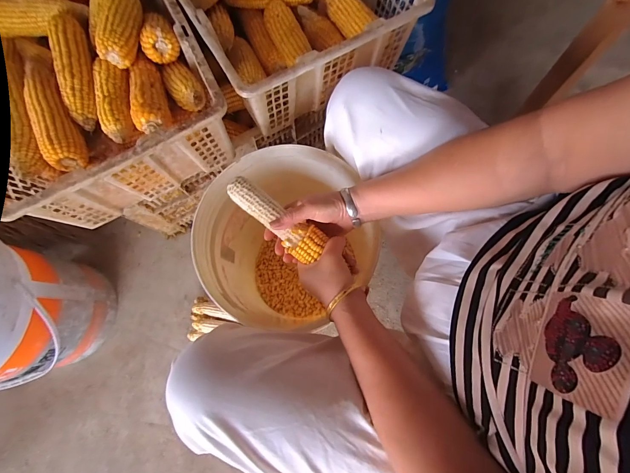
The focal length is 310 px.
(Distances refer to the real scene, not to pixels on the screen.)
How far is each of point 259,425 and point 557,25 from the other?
1.491 m

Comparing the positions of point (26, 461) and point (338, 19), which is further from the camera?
point (26, 461)

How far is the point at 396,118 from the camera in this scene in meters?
0.399

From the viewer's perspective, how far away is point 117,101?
46.7cm

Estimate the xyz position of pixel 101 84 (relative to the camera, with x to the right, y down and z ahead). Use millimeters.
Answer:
(-324, -230, 472)

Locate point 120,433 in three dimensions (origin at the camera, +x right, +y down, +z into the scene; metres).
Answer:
(-0.485, 0.490, 0.777)

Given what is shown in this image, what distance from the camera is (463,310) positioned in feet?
1.038

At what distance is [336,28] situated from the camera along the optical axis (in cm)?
57.6

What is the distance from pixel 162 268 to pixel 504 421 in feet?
2.788

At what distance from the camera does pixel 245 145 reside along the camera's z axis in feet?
2.176

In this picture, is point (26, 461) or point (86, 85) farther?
point (26, 461)

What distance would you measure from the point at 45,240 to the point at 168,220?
0.326 meters

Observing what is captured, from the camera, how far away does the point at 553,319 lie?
0.210 m

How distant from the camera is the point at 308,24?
0.579 m

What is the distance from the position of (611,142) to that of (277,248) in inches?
14.36

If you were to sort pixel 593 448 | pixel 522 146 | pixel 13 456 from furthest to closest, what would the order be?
1. pixel 13 456
2. pixel 522 146
3. pixel 593 448

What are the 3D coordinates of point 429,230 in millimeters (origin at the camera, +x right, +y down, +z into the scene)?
(155, -8, 423)

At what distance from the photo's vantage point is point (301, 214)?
0.407 metres

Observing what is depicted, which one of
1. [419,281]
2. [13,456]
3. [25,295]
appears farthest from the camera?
[13,456]

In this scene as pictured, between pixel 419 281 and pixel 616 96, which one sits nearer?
pixel 616 96

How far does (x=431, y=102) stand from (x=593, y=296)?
0.297 m

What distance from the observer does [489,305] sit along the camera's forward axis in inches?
11.43

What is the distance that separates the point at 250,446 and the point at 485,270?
294 millimetres
